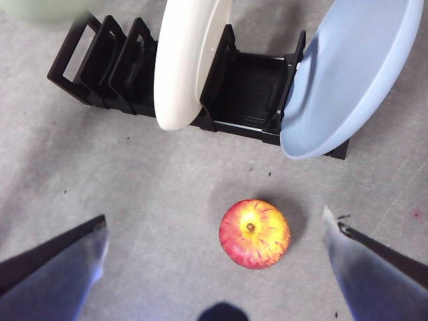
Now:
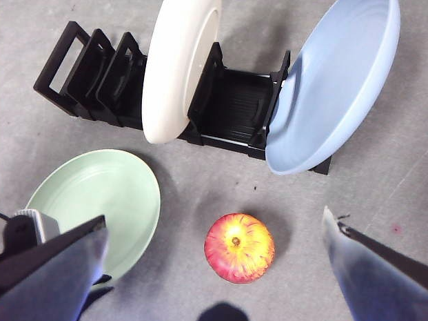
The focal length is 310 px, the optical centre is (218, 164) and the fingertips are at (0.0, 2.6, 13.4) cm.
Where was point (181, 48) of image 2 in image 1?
[192, 31]
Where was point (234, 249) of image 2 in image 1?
[249, 235]
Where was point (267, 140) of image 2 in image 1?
[282, 124]
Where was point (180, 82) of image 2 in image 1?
[191, 67]
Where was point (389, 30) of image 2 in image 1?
[412, 5]
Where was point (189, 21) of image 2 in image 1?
[201, 1]
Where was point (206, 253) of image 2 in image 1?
[221, 239]
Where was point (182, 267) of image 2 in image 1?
[197, 253]
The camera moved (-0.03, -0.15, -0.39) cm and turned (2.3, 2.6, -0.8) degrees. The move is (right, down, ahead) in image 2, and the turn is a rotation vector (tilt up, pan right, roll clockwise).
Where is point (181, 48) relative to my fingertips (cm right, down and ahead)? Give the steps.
Match in image 1: (192, 31)
Lens distortion: small
With the camera's turn undone = (192, 31) rotated by (-2.3, -2.6, 0.8) degrees = (180, 44)
Disparity in y = 44 − 48 = -4 px, too small to triangulate
Depth ≈ 26.6 cm
Right of the camera ≈ -3.1 cm
Down from the camera ≈ -9.8 cm
From the fingertips = (right, down, depth) − fingertips = (-3.1, -9.8, 26.6) − (0.0, 2.6, 13.4) = (-3.1, -12.4, 13.2) cm
Would closing now pinch that exact spot? no
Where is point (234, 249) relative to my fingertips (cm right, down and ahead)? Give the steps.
Match in image 1: (249, 235)
Lens distortion: small
With the camera's turn undone = (249, 235) rotated by (-2.3, -2.6, 0.8) degrees = (234, 248)
Disparity in y = 248 − 249 = -1 px, too small to triangulate
Depth ≈ 31.1 cm
Right of the camera = (x − centre x) × depth / focal length = (234 − 218) × 31.1 / 310 = 1.6 cm
Down from the camera = (y − centre y) × depth / focal length = (249 − 164) × 31.1 / 310 = 8.5 cm
From the fingertips = (right, down, depth) − fingertips = (1.6, 8.5, 31.1) − (0.0, 2.6, 13.4) = (1.6, 5.9, 17.7) cm
Would closing now pinch that exact spot? no
